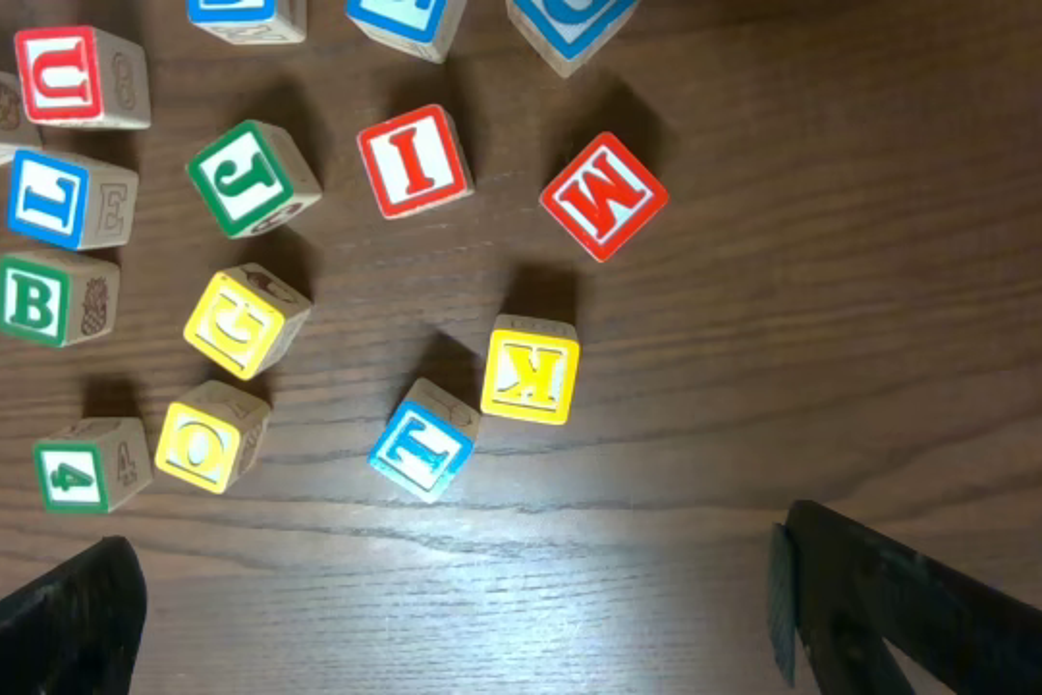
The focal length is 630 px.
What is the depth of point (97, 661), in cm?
8.3
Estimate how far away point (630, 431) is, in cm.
24.4
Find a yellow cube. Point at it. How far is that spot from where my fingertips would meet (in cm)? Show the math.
Where the fingertips would meet: pixel (440, 574), depth ≈ 9.5 cm
Yellow cube: pixel (535, 348), depth ≈ 21.1 cm
Ahead = object depth - fingertip depth = 21.1 - 9.5 = 11.6 cm
Right of the fingertips ≈ 3.2 cm
Down from the fingertips ≈ -3.3 cm
Distance = √(ahead² + right² + down²) = √(11.6² + 3.2² + (-3.3)²) = 12.5 cm
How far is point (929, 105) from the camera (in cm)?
20.5
